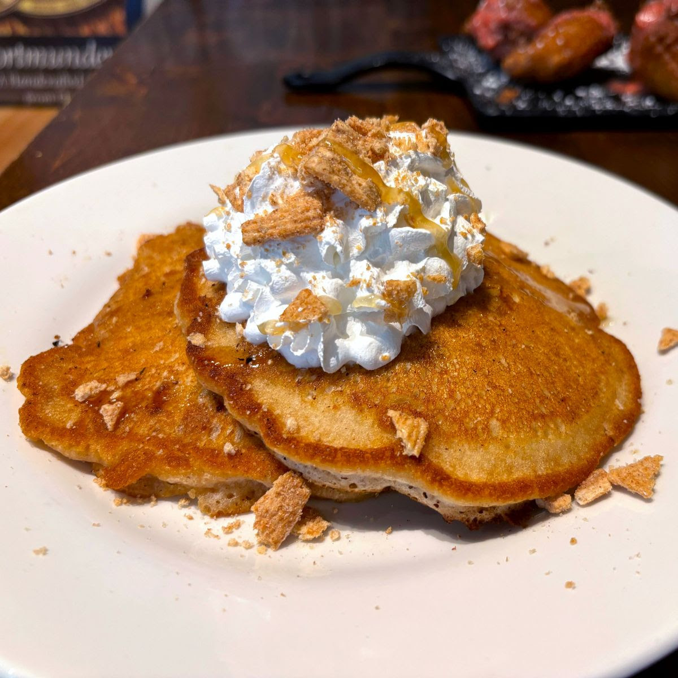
Relative to the camera, is the spot at 132,323 nearer than the cinnamon cereal piece @ 287,220?

No.

Taking depth into account, what's the distance between the swirl of whipped cream @ 348,257 and the golden brown pancake @ 458,379, in cm?

That's roughly 4.6 centimeters.

So how far is the spot at 325,439 from the cinnamon cereal piece @ 287,220, in cm?

Best guess: 6.0 centimeters.

Tell me how far into the scene the golden brown pancake @ 458,379 sits, measured from the camera. Answer in cm.

Its depth is about 26.5 centimeters.

Guess how far the swirl of whipped cream is from the lens. Answer in cm.

It's 26.2 centimeters away.

